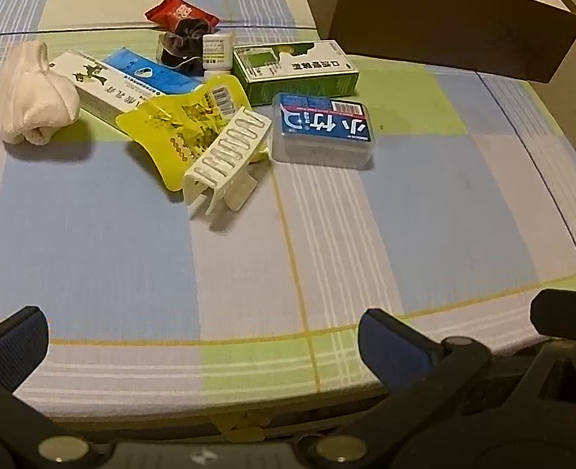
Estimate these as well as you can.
- Find the depth of the yellow snack packet at x=188, y=125.
A) 14 inches
B) 8 inches
- A
- Ranking the brown open box at x=426, y=9 and the point at x=207, y=247 by distance from the camera, which comes out farther?
A) the brown open box at x=426, y=9
B) the point at x=207, y=247
- A
- Between the yellow snack packet at x=188, y=125 and the red packet at x=181, y=13, how far is it?
A) 3 inches
B) 2 inches
C) 7 inches
D) 1 inch
- C
- Depth of the white rolled cloth at x=34, y=92 from the viewer?
A) 19 inches
B) 12 inches
- B
